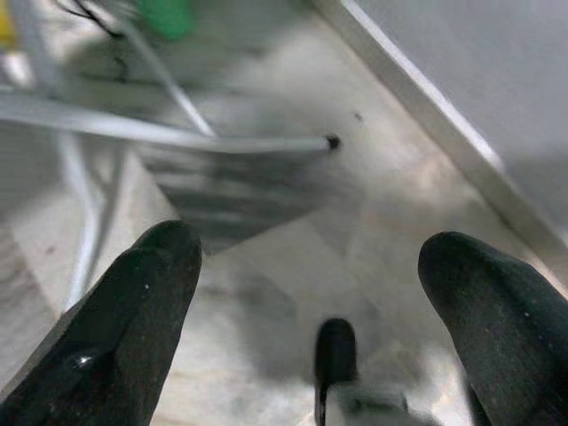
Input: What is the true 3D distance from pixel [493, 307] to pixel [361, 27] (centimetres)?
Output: 76 centimetres
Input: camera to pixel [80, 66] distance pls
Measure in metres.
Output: 0.81 metres
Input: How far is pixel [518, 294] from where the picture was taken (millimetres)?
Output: 66 millimetres
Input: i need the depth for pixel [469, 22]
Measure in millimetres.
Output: 498 millimetres
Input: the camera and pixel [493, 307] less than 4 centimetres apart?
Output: no
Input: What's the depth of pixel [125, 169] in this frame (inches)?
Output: 30 inches
